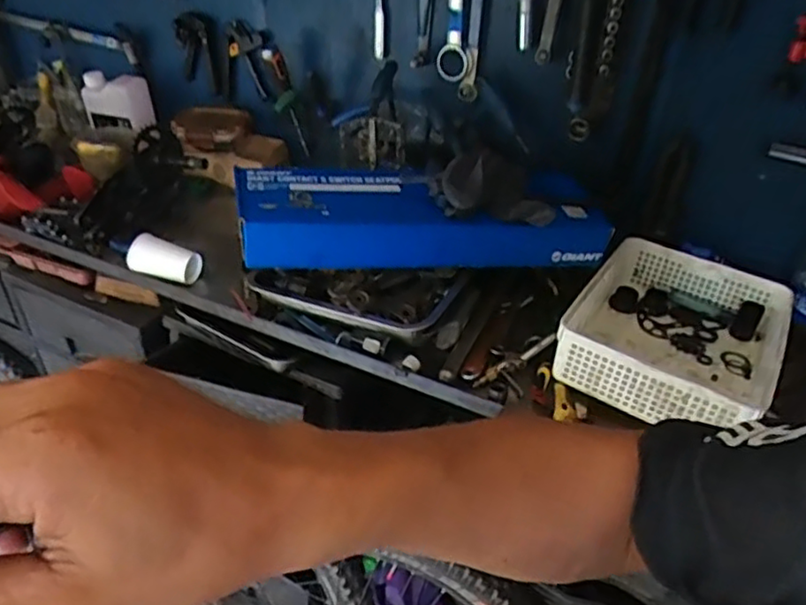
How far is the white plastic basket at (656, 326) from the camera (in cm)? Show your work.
Edges: (568, 307), (780, 376)
Physical span ≈ 31.2 cm
Span in the image = √((780 − 568)² + (376 − 307)²) = 223 px
Focal length ≈ 640 px
Depth = focal length × physical span ÷ span in the image = 640 × 31.2 ÷ 223 = 89.5 cm
